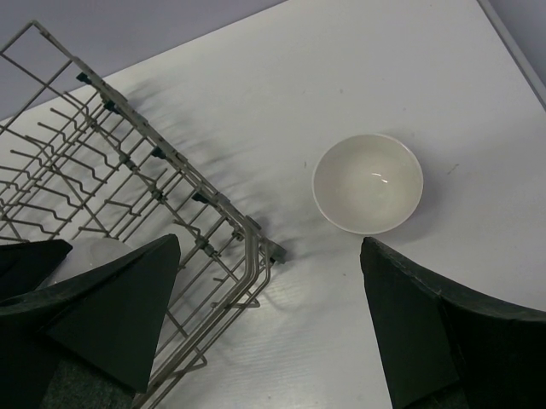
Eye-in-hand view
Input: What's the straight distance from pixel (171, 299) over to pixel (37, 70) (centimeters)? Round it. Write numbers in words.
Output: forty-five centimetres
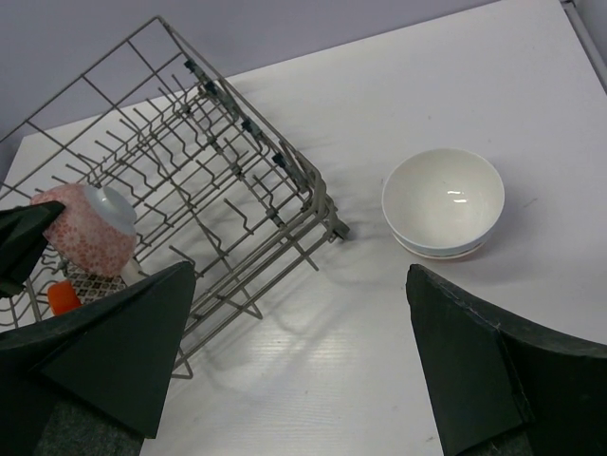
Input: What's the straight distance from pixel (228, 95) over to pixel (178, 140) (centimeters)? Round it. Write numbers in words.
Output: thirteen centimetres
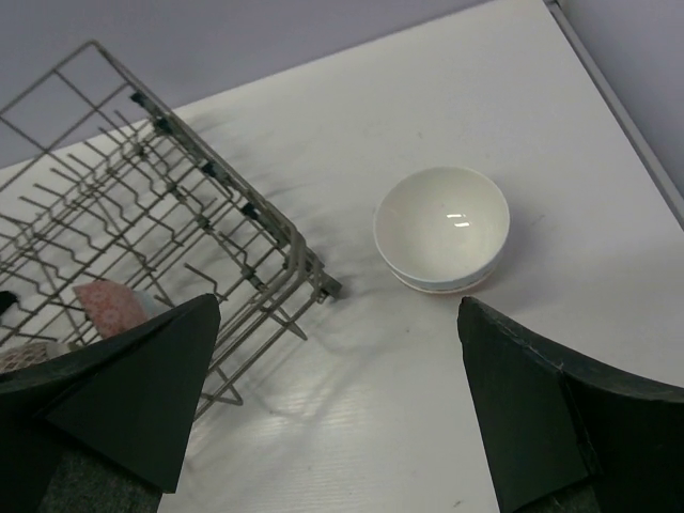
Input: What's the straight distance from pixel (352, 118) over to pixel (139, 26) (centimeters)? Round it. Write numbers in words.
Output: thirty-one centimetres
